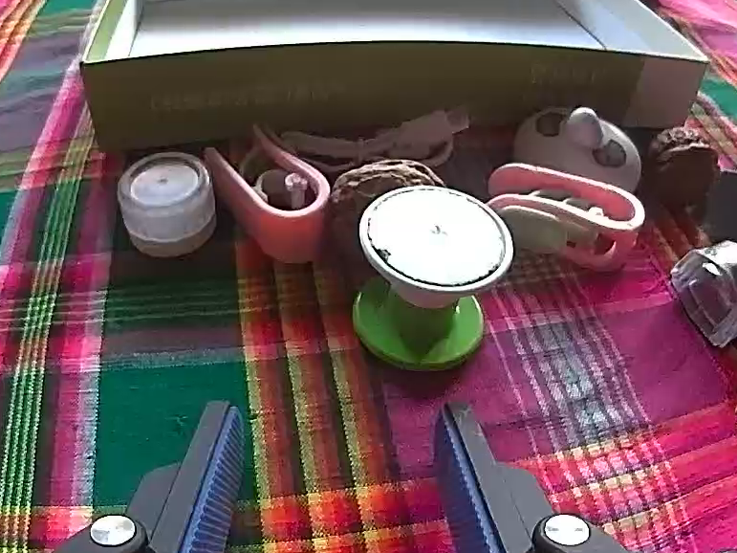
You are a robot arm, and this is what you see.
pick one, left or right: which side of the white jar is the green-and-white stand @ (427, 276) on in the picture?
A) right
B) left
A
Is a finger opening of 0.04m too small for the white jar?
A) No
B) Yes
A
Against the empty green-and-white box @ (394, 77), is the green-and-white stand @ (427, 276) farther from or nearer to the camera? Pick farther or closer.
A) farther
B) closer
B
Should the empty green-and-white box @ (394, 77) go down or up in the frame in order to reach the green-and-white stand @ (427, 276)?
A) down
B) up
A
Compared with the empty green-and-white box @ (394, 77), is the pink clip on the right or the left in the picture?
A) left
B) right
A
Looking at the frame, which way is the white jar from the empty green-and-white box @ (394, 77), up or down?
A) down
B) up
A
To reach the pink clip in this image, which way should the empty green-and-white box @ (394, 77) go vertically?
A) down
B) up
A
